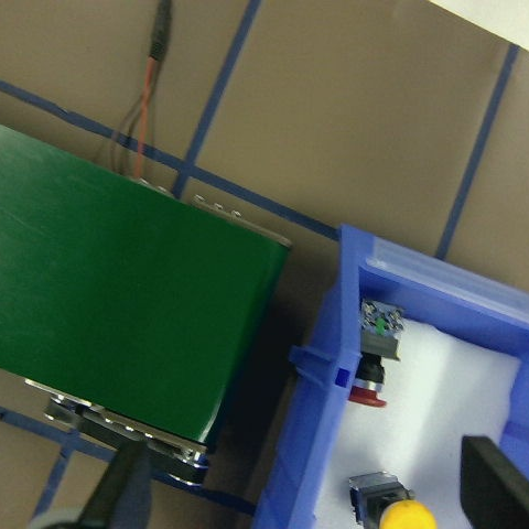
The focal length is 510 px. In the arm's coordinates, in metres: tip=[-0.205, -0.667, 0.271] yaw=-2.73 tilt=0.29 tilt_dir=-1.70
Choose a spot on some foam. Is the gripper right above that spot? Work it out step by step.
Foam: at (449, 386)
Going straight down, the gripper lands at: (239, 386)
Gap right in the image ≈ 0.170 m
Gap up in the image ≈ -0.009 m
Image right, in the arm's axes = (cos(yaw), sin(yaw)) = (cos(-2.73), sin(-2.73)) = (-0.916, -0.400)
Image up, in the arm's axes = (-sin(yaw), cos(yaw)) = (0.400, -0.916)
Move = gap right · image right + gap up · image up = 0.170 · (-0.916, -0.400) + (-0.009) · (0.400, -0.916) = (-0.159, -0.060) m
Goal = tip + move = (-0.205, -0.667) + (-0.159, -0.060) = (-0.364, -0.727) m
Length of the move = √((-0.159)² + (-0.060)²) = 0.170 m
Lined up (within 0.02 m)? 0.170 ≥ 0.02, so no
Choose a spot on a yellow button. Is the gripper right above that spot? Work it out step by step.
Yellow button: at (409, 513)
Going straight down, the gripper lands at: (239, 386)
Gap right in the image ≈ 0.109 m
Gap up in the image ≈ -0.083 m
Image right, in the arm's axes = (cos(yaw), sin(yaw)) = (cos(-2.73), sin(-2.73)) = (-0.916, -0.400)
Image up, in the arm's axes = (-sin(yaw), cos(yaw)) = (0.400, -0.916)
Move = gap right · image right + gap up · image up = 0.109 · (-0.916, -0.400) + (-0.083) · (0.400, -0.916) = (-0.133, 0.032) m
Goal = tip + move = (-0.205, -0.667) + (-0.133, 0.032) = (-0.338, -0.635) m
Length of the move = √((-0.133)² + 0.032²) = 0.137 m
Lined up (within 0.02 m)? 0.137 ≥ 0.02, so no
